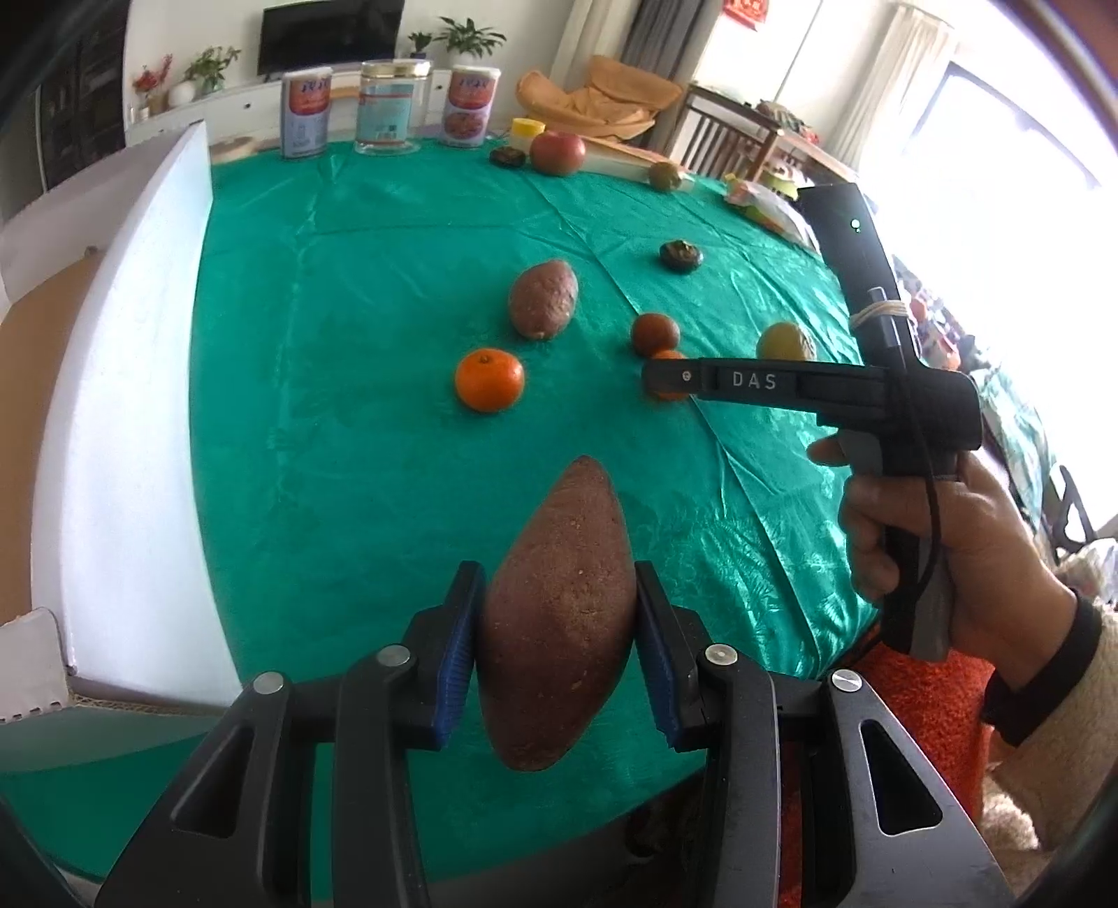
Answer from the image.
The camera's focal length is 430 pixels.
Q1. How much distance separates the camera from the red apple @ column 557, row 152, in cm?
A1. The camera is 41.5 centimetres from the red apple @ column 557, row 152.

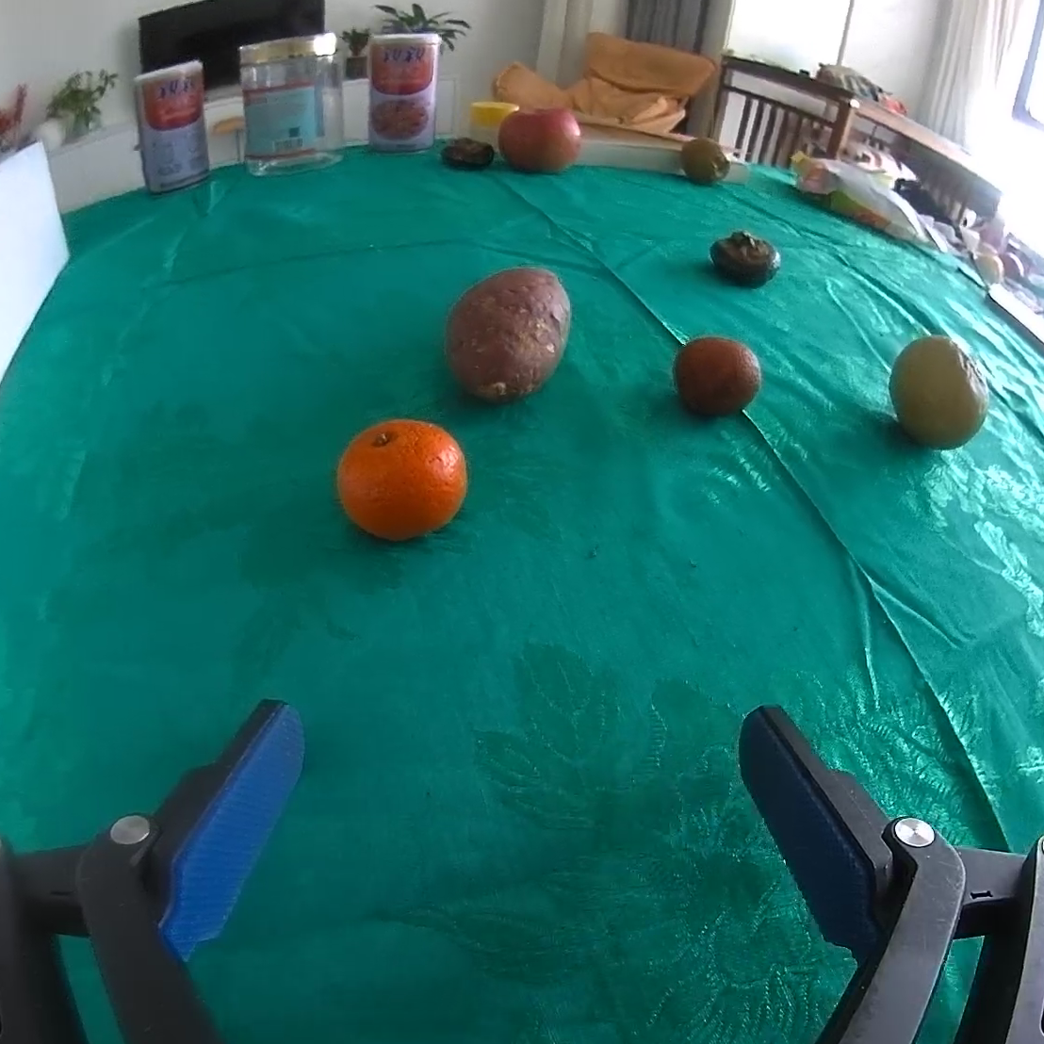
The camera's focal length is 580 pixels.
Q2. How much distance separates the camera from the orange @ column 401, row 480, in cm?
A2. The camera is 13.9 centimetres from the orange @ column 401, row 480.

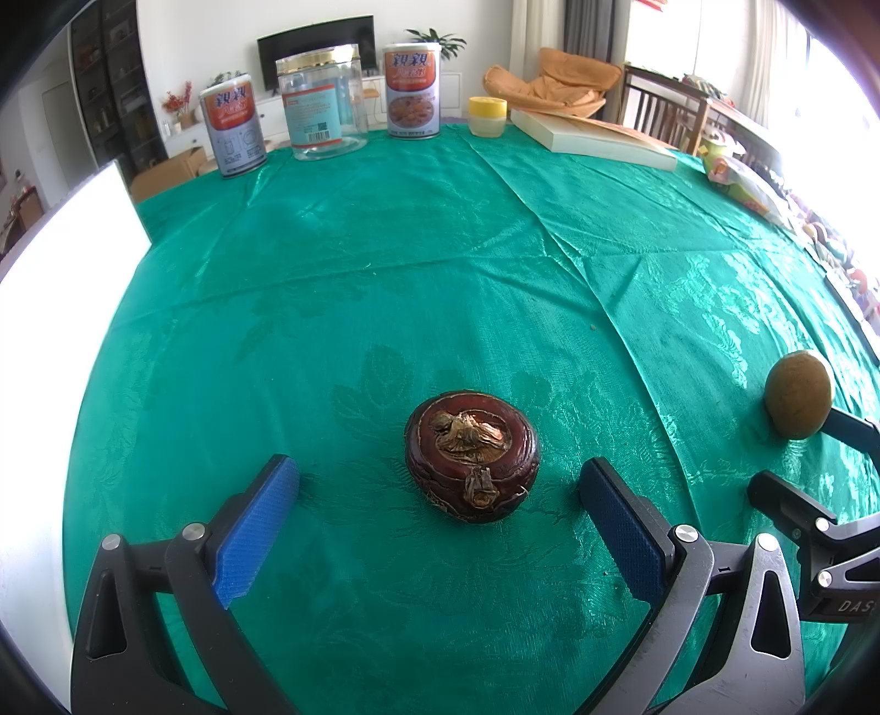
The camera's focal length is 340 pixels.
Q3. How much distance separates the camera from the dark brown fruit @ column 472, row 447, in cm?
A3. The camera is 9.5 centimetres from the dark brown fruit @ column 472, row 447.

